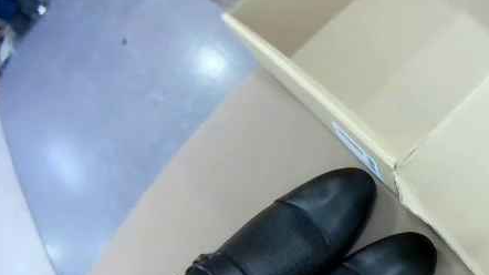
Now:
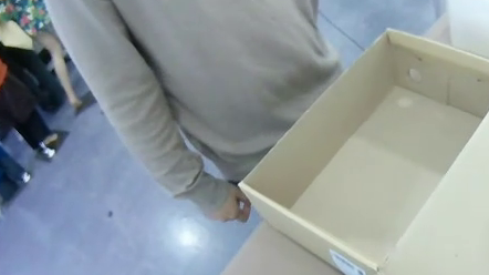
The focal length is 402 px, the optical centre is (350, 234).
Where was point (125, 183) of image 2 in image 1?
[143, 9]
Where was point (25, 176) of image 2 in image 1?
[41, 9]
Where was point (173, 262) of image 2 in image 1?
[184, 93]
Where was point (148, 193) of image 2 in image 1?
[166, 20]
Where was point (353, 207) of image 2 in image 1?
[380, 62]
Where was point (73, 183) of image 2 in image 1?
[89, 11]
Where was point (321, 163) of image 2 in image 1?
out of view
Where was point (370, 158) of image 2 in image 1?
[413, 2]
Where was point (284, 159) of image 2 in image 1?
out of view
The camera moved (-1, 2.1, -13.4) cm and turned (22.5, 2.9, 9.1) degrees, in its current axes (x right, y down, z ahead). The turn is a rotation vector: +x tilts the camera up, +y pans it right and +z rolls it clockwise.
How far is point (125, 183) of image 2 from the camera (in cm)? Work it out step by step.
Match in image 1: (143, 9)
Lens distortion: too large to triangulate
Depth ≈ 206.0 cm
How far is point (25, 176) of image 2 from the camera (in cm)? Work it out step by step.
Match in image 1: (41, 9)
Lens distortion: too large to triangulate
Depth ≈ 237.5 cm
